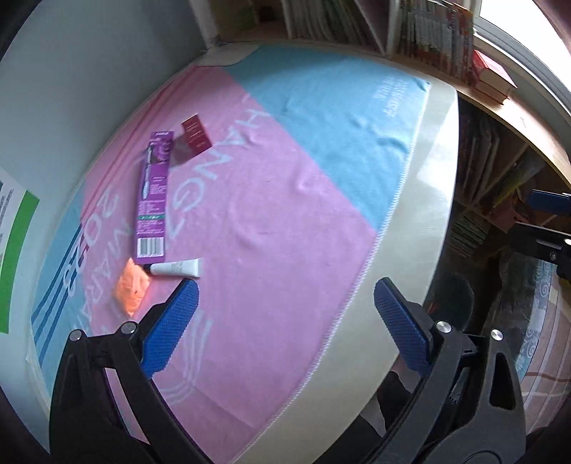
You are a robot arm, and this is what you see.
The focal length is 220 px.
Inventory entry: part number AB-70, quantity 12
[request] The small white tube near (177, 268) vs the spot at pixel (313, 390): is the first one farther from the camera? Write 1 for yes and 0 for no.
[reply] 1
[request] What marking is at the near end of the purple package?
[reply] It has a black-and-white barcode.
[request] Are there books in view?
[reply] Yes, on the shelves.
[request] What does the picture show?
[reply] A few small items, including a long purple package, lie on a pink and blue cloth over a pale table, with black gripper jaws in front and shelves of books behind.
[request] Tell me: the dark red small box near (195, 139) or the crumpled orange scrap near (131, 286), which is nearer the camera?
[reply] The crumpled orange scrap is closer.
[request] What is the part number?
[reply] AB-70
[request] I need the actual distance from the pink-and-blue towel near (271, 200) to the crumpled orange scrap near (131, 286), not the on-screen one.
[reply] roughly 19.4 centimeters
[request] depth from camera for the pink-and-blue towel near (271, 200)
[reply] 23.9 centimeters from the camera.
